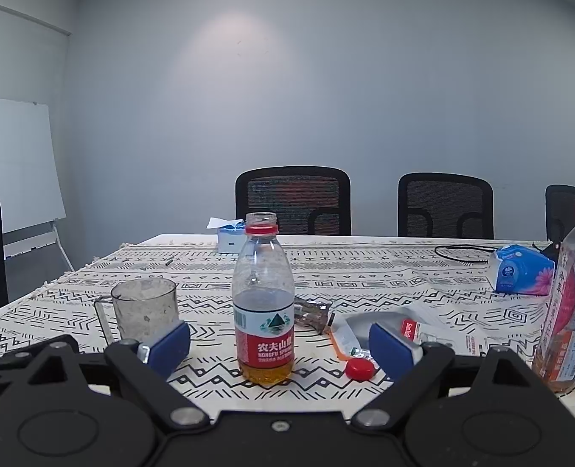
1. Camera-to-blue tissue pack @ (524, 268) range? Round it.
around 50 centimeters
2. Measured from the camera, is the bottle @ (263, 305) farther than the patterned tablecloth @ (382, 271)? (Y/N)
N
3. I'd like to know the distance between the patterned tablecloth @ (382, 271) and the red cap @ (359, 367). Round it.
around 41 centimeters
